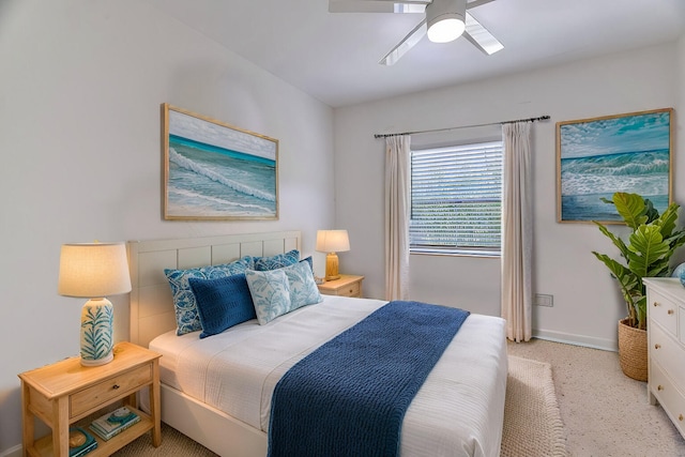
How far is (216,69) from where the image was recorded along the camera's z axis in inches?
107

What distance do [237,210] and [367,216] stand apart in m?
1.81

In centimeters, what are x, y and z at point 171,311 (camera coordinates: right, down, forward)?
(-123, 60, 237)

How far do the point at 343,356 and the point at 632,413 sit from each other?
1976 mm

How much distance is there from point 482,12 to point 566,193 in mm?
1869

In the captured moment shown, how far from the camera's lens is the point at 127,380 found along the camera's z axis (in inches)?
67.4

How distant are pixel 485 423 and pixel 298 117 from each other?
3323mm

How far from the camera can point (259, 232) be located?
3123 mm

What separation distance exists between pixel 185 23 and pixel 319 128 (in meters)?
1.88

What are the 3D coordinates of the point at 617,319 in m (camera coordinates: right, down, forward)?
(2.53, 0.84, 3.03)

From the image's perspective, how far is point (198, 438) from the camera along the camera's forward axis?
70.2 inches

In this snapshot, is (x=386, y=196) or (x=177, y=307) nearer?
(x=177, y=307)

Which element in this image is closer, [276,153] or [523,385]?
[523,385]

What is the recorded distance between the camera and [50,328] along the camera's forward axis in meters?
1.81

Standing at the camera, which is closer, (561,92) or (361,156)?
(561,92)

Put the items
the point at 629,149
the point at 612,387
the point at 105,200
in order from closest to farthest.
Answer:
the point at 105,200 → the point at 612,387 → the point at 629,149

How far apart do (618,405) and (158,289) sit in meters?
3.21

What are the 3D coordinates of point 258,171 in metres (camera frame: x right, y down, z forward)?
(-0.79, -0.54, 3.11)

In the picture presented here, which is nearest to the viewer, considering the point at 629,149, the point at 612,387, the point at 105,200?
the point at 105,200

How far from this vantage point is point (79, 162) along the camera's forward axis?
1.91 metres

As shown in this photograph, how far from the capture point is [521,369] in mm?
2691

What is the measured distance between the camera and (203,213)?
2600 millimetres

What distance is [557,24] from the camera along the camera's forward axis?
2.48 m
